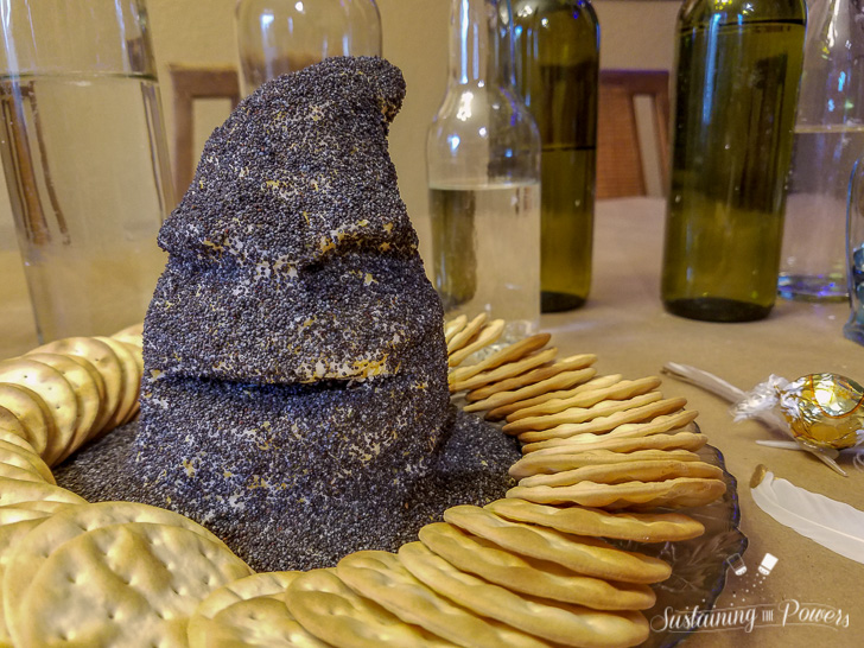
- Of the two, the poppy seed cheese ball located at x=299, y=342 and the round cracker located at x=529, y=572, which is closest to the camera?
a: the poppy seed cheese ball
b: the round cracker
- b
- how big is the round cracker located at x=529, y=572 lengthwise
a: 59 mm
b: 107 mm
c: 195 mm
d: 32 mm
- a
